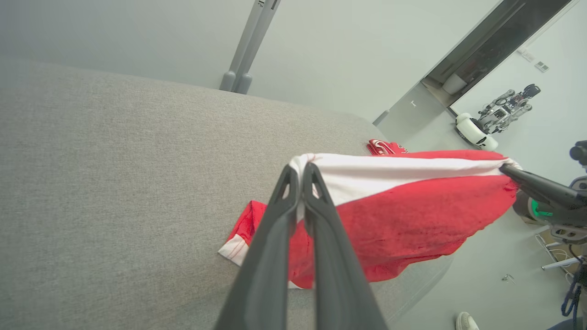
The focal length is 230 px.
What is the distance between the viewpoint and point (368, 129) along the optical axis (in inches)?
28.42

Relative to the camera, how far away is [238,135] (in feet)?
1.276

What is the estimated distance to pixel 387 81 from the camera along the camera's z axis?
1.132 m

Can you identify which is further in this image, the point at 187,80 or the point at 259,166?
the point at 187,80

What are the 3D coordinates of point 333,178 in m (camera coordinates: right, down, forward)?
(0.022, 0.012, 0.124)

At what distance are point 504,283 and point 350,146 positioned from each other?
1406 millimetres

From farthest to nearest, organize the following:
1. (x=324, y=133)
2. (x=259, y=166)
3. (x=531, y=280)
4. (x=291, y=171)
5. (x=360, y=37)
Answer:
1. (x=531, y=280)
2. (x=360, y=37)
3. (x=324, y=133)
4. (x=259, y=166)
5. (x=291, y=171)

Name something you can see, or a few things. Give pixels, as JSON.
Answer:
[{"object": "shoe", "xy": [467, 320]}, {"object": "garment", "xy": [404, 220]}]

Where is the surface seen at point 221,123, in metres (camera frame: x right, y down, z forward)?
(-0.125, -0.058, 0.390)

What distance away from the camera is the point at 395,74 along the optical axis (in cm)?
111.4

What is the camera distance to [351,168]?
127mm

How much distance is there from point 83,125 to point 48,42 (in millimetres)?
444

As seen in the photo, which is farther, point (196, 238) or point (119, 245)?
point (196, 238)

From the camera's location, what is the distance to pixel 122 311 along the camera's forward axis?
0.190 metres

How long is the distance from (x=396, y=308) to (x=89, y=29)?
2.869ft

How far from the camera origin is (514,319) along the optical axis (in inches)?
40.06

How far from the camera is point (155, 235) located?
236 millimetres

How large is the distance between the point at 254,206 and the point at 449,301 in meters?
1.064
